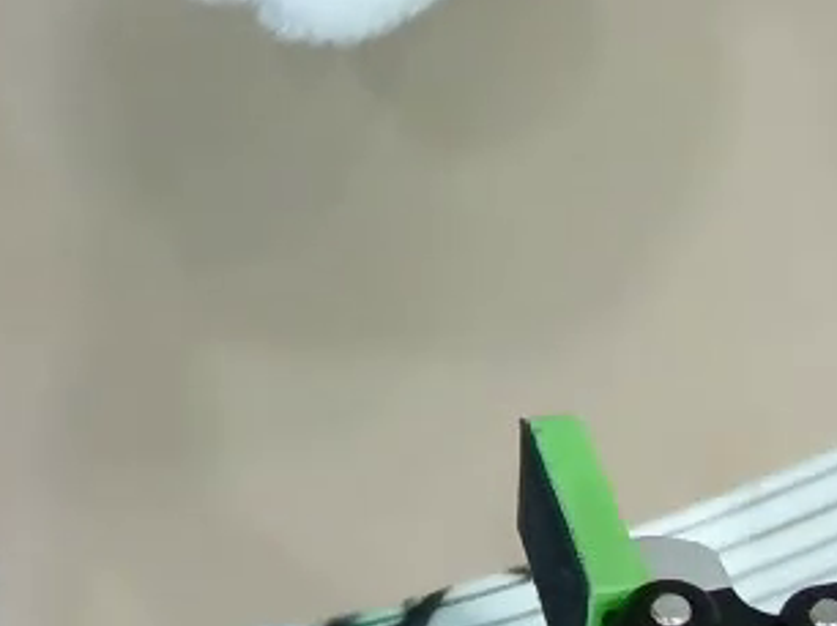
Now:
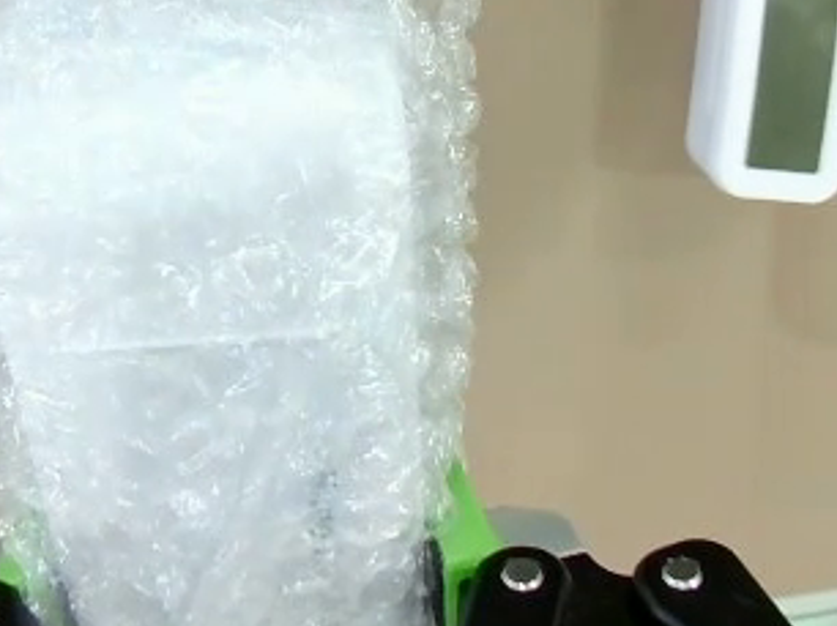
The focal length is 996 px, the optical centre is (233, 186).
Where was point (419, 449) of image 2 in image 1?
moved
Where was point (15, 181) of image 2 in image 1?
moved
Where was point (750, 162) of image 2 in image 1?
out of view
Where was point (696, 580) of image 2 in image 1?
on the gripper
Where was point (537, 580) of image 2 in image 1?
on the gripper
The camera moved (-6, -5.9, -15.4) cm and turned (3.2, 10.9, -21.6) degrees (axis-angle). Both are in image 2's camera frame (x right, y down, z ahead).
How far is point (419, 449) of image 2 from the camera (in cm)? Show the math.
Match in image 1: it moved, so can't triangulate
Depth ≈ 11.3 cm
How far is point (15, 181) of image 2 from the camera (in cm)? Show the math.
Match in image 1: it moved, so can't triangulate
Depth ≈ 10.2 cm
